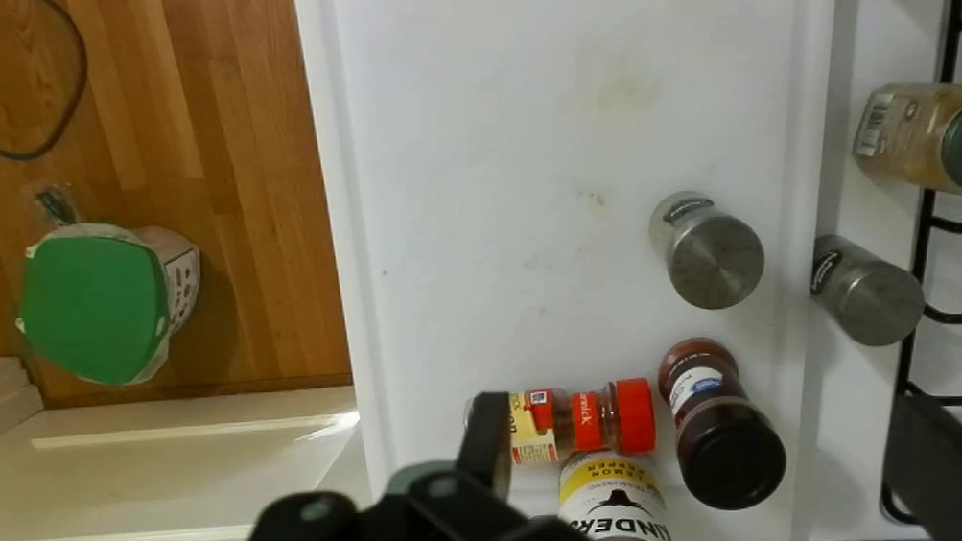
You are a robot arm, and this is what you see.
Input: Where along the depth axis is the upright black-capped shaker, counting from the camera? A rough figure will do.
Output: 13 in
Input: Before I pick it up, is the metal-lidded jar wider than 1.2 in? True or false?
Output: True
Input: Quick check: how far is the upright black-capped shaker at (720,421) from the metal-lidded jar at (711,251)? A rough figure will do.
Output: 3 in
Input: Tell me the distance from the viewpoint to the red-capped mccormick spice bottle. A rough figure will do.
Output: 16 in
